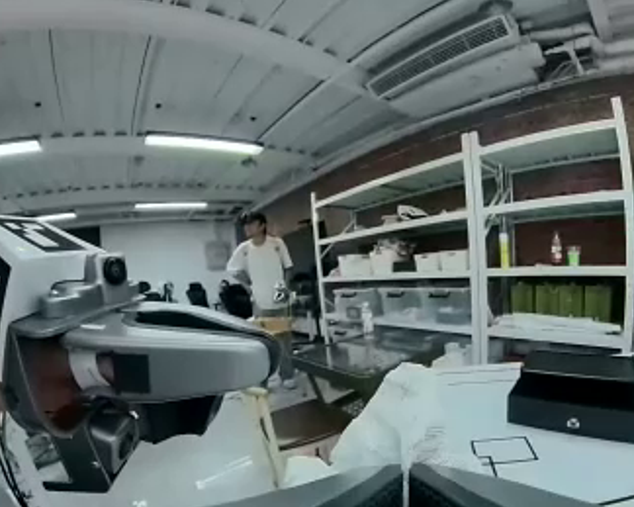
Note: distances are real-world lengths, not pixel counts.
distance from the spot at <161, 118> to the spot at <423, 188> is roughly nine feet
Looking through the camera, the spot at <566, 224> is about six feet away.
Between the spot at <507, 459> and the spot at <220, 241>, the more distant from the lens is the spot at <220, 241>.
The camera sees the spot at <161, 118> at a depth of ten feet.
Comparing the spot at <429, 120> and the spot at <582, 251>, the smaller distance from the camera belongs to the spot at <582, 251>.
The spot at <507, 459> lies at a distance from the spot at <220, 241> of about twenty-two feet.
